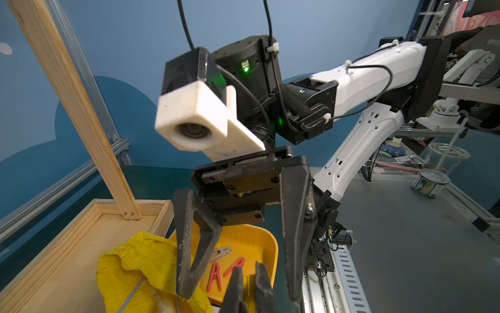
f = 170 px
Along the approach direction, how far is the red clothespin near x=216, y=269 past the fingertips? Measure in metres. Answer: 0.198m ahead.
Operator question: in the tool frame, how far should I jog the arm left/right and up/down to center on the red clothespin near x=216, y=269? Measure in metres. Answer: Go 0.069m to the left and 0.278m down.
